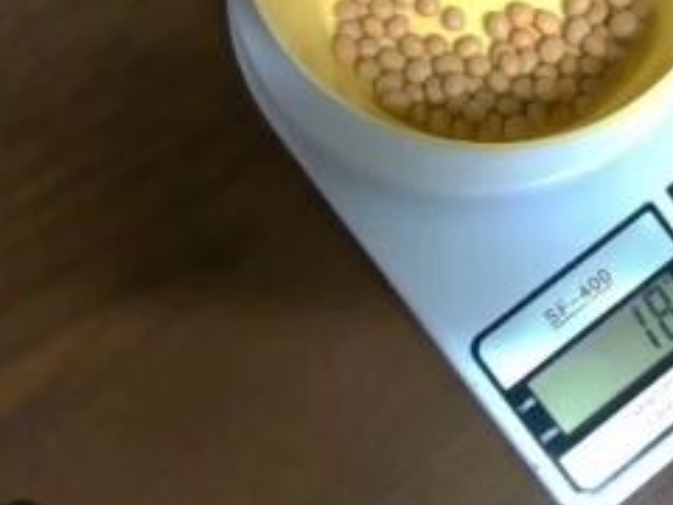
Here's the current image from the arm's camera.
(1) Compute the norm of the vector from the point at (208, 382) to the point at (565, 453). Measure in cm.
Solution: Around 10.9 centimetres, point to point.
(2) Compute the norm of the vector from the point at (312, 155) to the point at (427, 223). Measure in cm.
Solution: Around 3.9 centimetres, point to point.
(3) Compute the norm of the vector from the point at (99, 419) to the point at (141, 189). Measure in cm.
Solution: Around 7.1 centimetres, point to point.
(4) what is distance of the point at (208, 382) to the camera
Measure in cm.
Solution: Roughly 28.8 centimetres from the viewpoint.
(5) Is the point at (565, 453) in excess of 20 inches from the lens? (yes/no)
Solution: no
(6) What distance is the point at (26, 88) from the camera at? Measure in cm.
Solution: About 31.5 centimetres.
